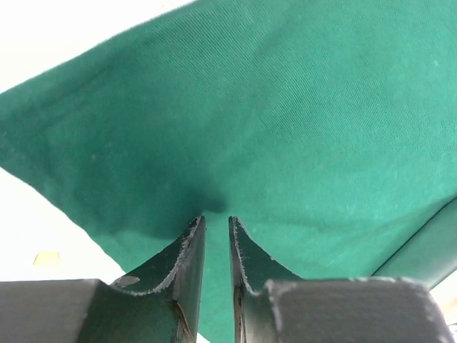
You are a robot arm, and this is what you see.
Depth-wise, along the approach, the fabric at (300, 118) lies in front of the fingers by 30 mm.
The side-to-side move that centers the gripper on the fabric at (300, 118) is 41 mm right.
